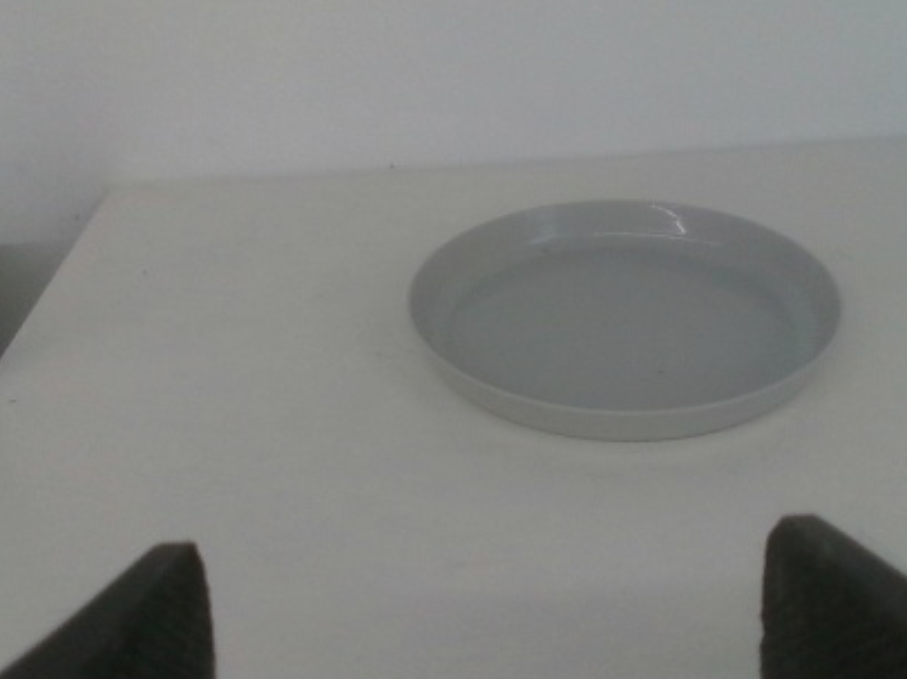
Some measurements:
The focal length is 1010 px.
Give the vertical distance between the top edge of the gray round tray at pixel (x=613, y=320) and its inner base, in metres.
0.016
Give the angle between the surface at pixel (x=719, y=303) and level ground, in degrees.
0
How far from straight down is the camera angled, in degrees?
59
